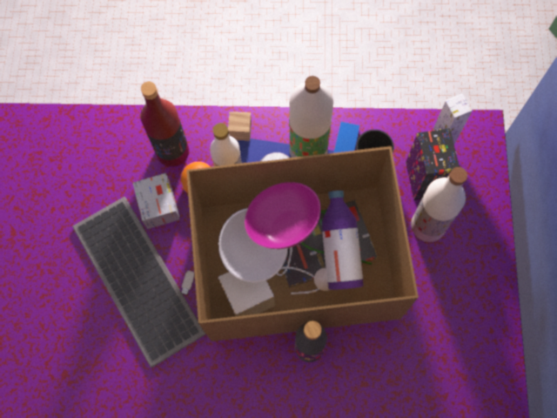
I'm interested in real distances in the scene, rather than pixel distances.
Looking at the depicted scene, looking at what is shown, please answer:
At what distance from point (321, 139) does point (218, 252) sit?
0.330 meters

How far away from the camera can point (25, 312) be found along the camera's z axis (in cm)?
153.8

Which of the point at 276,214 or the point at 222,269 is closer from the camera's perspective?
the point at 276,214

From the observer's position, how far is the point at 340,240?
1.415 m

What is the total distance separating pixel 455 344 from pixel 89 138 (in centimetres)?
93.2

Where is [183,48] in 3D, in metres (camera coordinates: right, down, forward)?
(-0.331, -0.557, 2.513)

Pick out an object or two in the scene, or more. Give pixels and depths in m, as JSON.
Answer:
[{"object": "bottle", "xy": [341, 245], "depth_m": 1.414}]

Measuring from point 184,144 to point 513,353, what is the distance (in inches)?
32.39

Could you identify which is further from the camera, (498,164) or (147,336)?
(498,164)

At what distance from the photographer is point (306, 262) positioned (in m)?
1.545

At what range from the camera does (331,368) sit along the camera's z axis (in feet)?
4.889

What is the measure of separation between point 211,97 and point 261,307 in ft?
3.754

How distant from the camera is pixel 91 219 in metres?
1.585

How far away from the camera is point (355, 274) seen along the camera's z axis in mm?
1415

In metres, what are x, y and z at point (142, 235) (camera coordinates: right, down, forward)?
(-0.296, 0.058, 1.572)

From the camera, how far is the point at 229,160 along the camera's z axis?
1.490m

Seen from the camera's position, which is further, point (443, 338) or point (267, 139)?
point (267, 139)

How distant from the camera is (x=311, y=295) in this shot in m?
1.537
